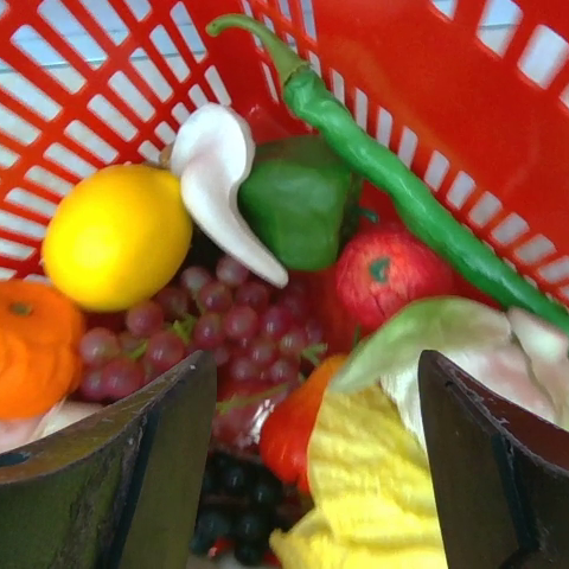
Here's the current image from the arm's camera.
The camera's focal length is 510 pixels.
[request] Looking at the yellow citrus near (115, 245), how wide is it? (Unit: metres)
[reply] 0.064 metres
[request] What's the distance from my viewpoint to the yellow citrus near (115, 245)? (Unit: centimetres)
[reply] 24.8 centimetres
